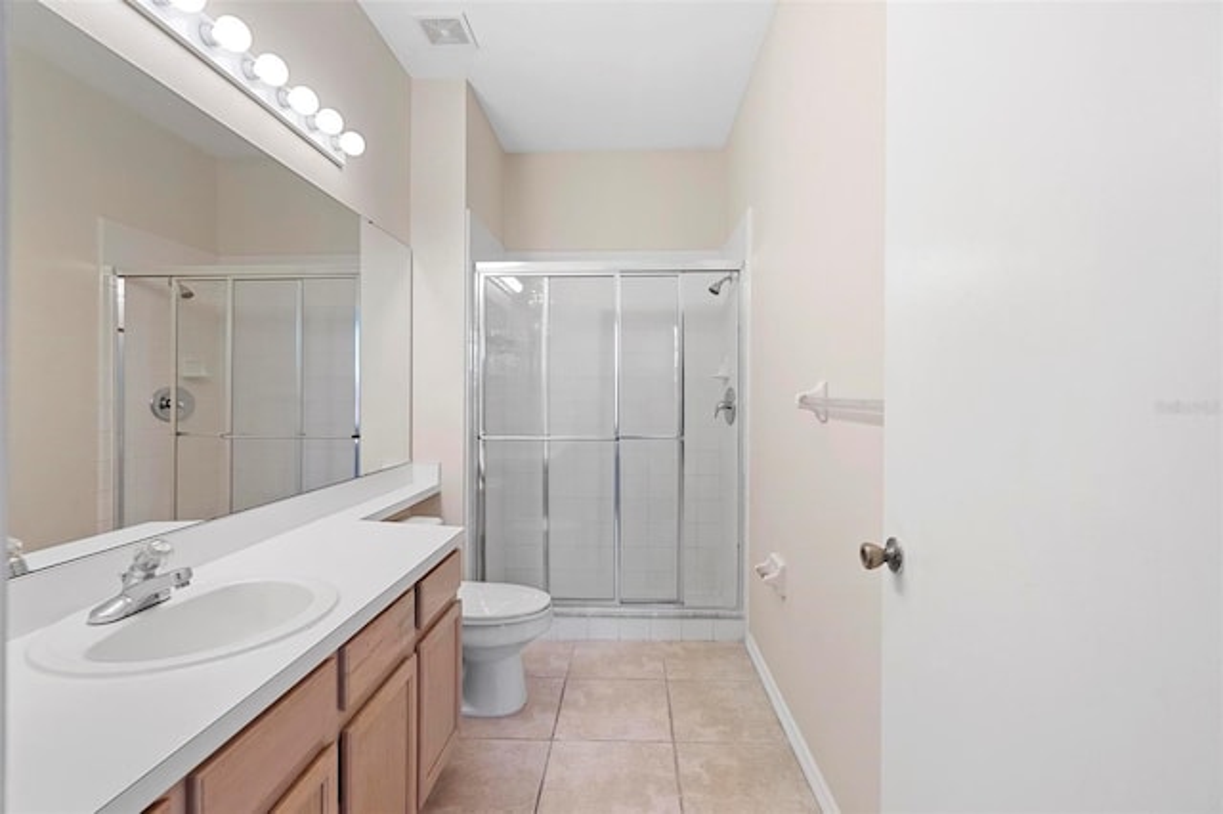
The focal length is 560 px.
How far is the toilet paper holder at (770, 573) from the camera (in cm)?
209.6
